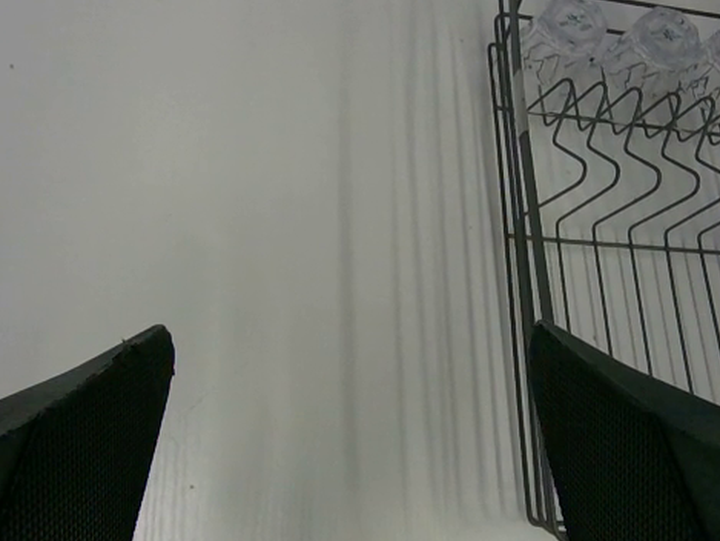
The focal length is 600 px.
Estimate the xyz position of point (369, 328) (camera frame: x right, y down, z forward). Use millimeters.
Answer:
(6, 39, 412)

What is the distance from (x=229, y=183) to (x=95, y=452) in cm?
33.7

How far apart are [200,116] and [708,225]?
418 mm

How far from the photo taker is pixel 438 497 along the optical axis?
1.265ft

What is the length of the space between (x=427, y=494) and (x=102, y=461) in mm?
311

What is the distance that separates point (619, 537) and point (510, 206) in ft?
1.26

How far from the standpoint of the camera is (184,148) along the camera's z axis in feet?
1.40

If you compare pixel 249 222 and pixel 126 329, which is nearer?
pixel 126 329

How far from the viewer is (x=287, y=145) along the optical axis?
44.5cm

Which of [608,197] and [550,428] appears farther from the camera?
[608,197]

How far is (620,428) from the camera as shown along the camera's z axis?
0.320 ft

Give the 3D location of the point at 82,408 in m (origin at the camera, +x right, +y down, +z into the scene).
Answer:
(-0.047, 0.023, 0.100)

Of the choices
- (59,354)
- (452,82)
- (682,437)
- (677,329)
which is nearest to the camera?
(682,437)

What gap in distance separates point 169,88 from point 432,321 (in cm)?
25.7

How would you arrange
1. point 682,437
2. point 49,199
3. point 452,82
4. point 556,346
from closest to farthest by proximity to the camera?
1. point 682,437
2. point 556,346
3. point 49,199
4. point 452,82

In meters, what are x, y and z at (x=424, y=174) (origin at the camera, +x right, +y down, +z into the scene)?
(0.049, -0.073, 0.459)

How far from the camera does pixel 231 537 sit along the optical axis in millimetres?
355

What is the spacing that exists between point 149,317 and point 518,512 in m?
0.27

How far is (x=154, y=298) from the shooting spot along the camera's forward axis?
1.278ft

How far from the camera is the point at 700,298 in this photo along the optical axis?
47.3 centimetres

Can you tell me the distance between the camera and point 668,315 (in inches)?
18.18

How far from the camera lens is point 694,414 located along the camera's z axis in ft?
0.29

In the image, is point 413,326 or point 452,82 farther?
point 452,82
